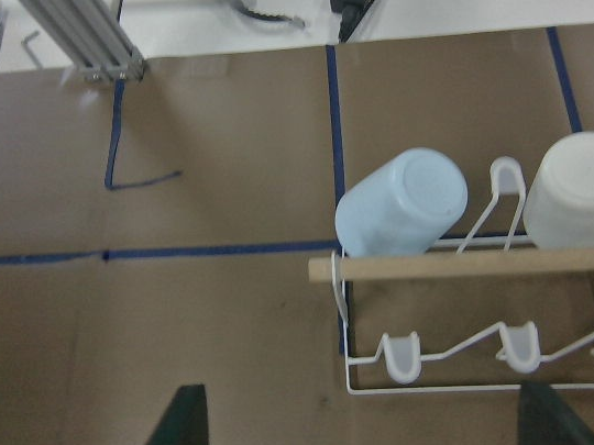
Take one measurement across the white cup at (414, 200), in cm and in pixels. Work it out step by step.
Real span ≈ 10.0 cm
Edge pixels: (346, 249), (459, 169)
Span in pixels = √((459 − 346)² + (249 − 169)²) = 138 px
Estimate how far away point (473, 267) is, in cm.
29.0
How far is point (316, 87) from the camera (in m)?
0.549
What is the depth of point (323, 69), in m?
0.556
